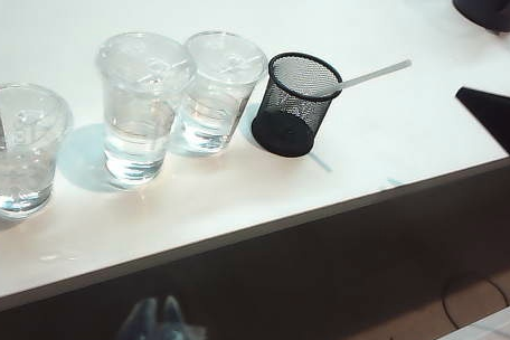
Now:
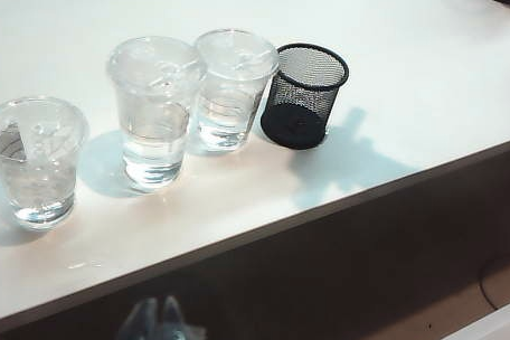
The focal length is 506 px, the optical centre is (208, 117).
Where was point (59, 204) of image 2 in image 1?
[36, 194]
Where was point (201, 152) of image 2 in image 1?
[183, 152]
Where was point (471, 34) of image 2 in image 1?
[454, 55]
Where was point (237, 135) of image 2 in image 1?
[220, 138]
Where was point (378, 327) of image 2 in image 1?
[342, 336]
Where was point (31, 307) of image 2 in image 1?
[1, 296]
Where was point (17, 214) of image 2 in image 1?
out of view
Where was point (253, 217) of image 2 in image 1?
[230, 220]
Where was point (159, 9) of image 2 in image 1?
[150, 5]
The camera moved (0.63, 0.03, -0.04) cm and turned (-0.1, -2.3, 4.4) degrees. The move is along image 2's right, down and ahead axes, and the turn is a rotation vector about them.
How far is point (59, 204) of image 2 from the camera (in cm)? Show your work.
Match in image 1: (36, 194)
Lens distortion: small
Without the rotation = (36, 194) rotated by (0.1, 2.3, -4.4) degrees = (65, 204)
Disparity in x = 65 − 59 = 6 px, too small to triangulate
Depth ≈ 49.6 cm
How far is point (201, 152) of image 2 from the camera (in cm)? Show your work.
Match in image 1: (183, 152)
Lens distortion: small
Without the rotation = (183, 152) rotated by (0.1, 2.3, -4.4) degrees = (206, 152)
Disparity in x = 206 − 201 = 5 px, too small to triangulate
Depth ≈ 60.9 cm
